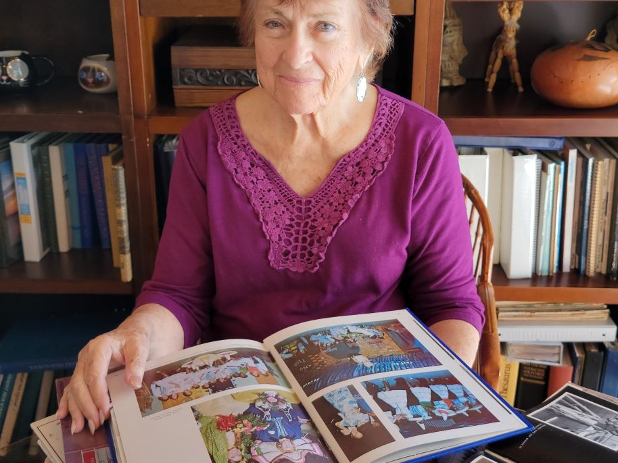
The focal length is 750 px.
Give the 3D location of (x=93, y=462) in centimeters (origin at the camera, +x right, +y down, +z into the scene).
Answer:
(-24, 26, 85)

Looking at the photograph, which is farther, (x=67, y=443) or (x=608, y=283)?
(x=608, y=283)

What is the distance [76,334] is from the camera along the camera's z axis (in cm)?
197

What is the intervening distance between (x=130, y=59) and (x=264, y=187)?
486mm

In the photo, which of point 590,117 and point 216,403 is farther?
point 590,117

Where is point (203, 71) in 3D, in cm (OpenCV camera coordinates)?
(-23, -35, 161)

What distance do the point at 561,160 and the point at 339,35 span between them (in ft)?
2.41

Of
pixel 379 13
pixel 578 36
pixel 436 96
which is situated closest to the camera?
pixel 379 13

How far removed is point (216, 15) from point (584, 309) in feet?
3.61

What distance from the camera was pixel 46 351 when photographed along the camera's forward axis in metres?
1.90

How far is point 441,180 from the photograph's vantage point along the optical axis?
130 centimetres

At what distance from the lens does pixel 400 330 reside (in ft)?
3.42

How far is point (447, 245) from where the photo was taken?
4.29ft

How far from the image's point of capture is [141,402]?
91 centimetres

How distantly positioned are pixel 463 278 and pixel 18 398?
1224mm

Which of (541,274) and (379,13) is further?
(541,274)

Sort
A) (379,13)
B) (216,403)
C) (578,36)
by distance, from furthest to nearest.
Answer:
(578,36) → (379,13) → (216,403)

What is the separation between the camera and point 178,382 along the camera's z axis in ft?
3.07

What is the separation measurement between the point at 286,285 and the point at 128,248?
1.89 ft

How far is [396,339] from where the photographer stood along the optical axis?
3.34 ft

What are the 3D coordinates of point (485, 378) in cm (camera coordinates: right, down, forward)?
(32, 27, 138)

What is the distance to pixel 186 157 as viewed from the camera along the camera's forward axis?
1.34 meters

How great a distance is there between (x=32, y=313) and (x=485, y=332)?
1.40 meters
